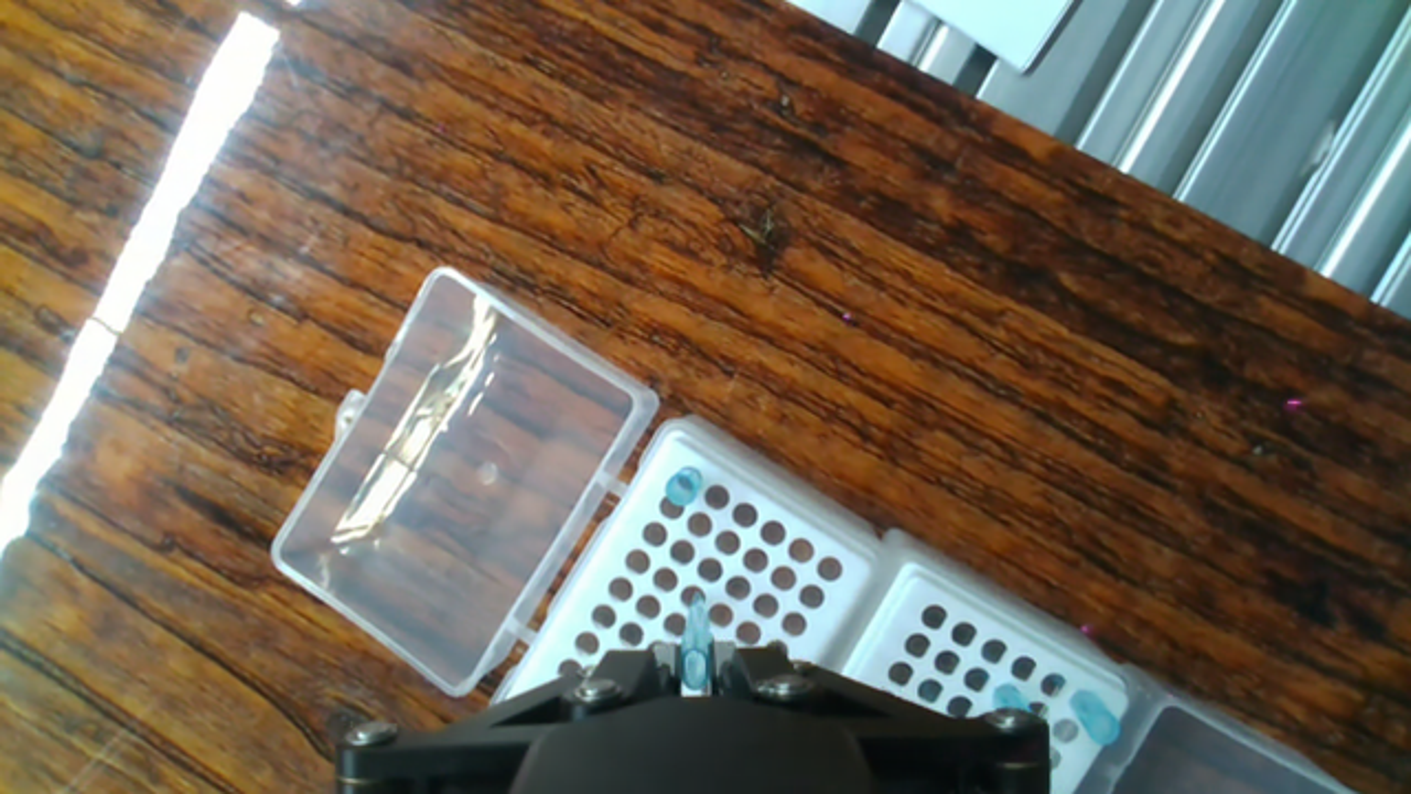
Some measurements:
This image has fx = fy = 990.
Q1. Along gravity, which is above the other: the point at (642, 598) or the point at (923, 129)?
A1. The point at (642, 598)

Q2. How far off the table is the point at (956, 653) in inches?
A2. Approx. 2.2 inches

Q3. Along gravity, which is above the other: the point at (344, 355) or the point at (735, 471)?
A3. The point at (735, 471)

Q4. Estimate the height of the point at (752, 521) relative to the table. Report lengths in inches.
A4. Approx. 2.2 inches

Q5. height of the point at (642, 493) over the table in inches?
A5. Approx. 2.2 inches

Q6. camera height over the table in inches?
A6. Approx. 14.5 inches

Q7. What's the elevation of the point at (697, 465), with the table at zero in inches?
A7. Approx. 2.2 inches

